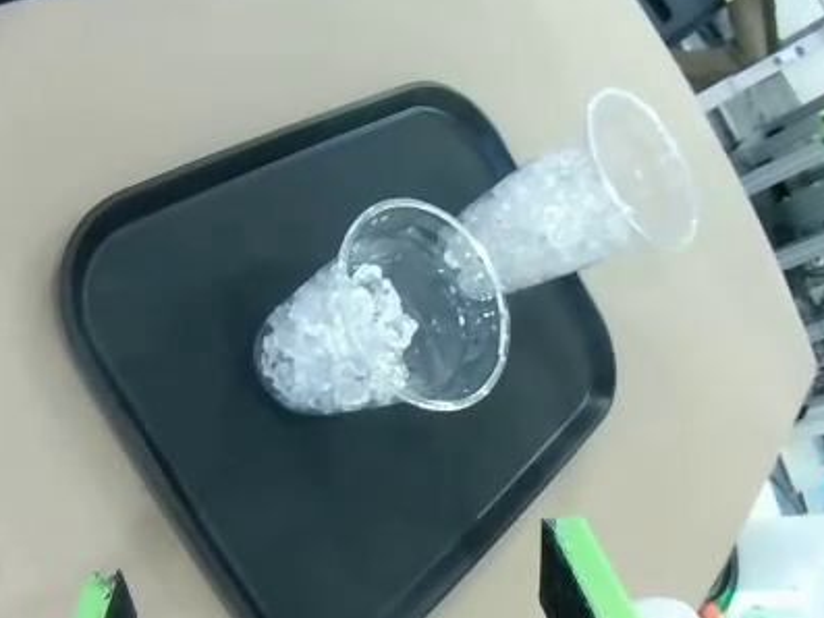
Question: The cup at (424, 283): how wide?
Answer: approx. 0.108 m

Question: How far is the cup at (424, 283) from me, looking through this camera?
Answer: approx. 0.343 m

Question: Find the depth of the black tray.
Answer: approx. 0.390 m

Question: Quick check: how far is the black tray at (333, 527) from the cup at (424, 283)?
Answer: approx. 0.140 m

